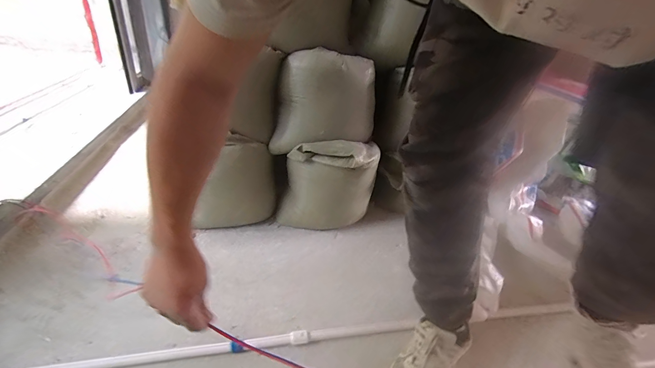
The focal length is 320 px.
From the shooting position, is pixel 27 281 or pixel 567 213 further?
pixel 567 213

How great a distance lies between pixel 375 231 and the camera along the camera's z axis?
109.2 cm

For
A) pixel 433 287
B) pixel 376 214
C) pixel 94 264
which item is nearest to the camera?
pixel 433 287

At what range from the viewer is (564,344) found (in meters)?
0.755

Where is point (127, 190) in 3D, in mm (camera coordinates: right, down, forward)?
(-864, 26, 1377)

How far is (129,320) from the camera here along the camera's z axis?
742 millimetres

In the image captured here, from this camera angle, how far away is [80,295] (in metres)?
0.795

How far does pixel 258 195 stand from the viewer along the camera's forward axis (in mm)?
1052

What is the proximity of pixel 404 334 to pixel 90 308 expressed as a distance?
2.489ft

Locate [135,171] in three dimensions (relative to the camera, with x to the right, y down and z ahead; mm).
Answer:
(-882, -55, 1462)

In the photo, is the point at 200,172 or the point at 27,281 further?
the point at 27,281

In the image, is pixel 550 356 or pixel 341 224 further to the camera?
pixel 341 224

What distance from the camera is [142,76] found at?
2070 mm

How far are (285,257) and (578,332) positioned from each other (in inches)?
29.96

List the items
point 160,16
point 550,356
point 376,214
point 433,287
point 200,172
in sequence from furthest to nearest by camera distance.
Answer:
point 160,16
point 376,214
point 550,356
point 433,287
point 200,172

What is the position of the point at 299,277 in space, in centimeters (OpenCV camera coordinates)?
(-8.0, 26.3, 89.4)

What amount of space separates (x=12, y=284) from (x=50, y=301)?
13.8 cm

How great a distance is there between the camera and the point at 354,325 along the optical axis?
0.777 meters

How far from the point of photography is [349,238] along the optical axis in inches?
42.35

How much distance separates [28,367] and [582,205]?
1592 mm

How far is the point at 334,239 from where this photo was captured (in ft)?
3.508

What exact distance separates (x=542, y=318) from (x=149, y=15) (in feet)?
8.833

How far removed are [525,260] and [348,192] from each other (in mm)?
867
